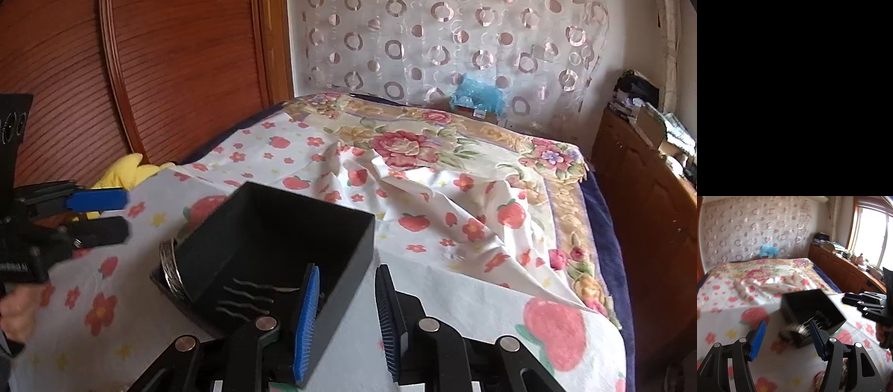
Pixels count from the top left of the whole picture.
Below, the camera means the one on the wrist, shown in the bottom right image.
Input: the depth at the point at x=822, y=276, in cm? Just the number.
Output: 114
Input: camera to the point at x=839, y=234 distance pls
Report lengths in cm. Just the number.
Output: 158
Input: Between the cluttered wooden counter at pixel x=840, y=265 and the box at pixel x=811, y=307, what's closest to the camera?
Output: box
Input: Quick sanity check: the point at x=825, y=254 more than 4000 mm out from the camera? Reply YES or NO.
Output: NO
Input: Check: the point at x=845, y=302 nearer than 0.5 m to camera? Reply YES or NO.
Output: YES
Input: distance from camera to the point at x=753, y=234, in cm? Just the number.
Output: 140
